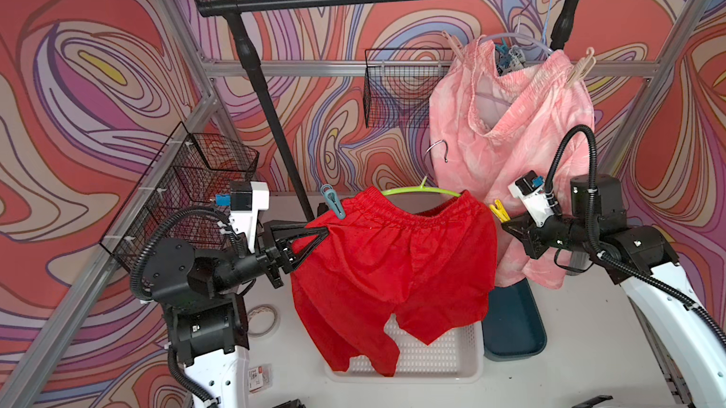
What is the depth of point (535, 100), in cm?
60.0
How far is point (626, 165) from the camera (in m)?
1.086
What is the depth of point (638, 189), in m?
1.019
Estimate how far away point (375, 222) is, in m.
0.549
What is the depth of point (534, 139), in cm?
60.0
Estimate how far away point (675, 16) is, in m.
0.836
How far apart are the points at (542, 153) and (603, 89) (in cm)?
54.4
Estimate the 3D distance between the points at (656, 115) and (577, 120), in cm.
59.5
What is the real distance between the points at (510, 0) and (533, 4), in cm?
5.6
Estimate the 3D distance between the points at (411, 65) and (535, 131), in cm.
44.7
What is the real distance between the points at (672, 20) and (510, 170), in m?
0.626
